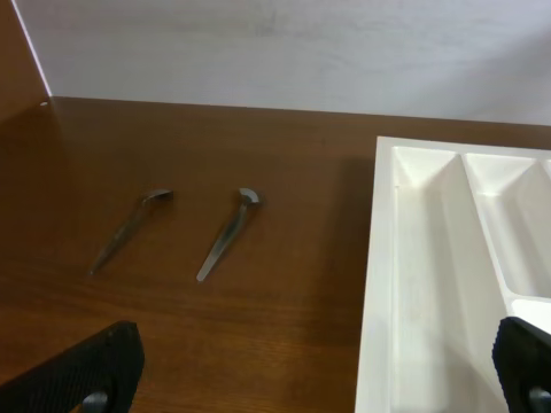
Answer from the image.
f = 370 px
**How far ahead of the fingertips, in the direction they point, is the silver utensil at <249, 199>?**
30.3 cm in the pointing direction.

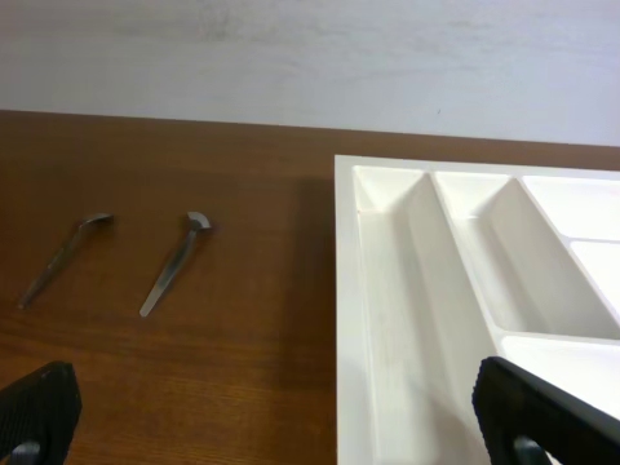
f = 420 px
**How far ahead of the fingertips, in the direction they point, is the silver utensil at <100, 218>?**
31.1 cm in the pointing direction.

